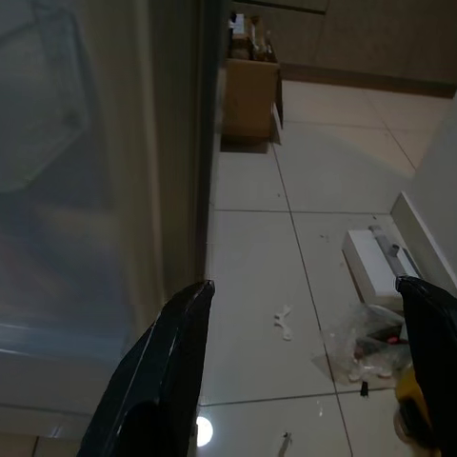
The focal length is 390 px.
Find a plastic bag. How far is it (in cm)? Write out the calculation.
Pixel: (364, 345)
Endpoints: (360, 304), (372, 379)
Apparent span = √((372 − 360)² + (379 − 304)²) = 76 px
Actual span ≈ 19.4 cm
Depth = focal length × actual span ÷ apparent span = 390 × 19.4 ÷ 76 = 99.6 cm
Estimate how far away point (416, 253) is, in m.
1.250
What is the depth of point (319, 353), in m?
0.962
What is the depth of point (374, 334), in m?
0.988
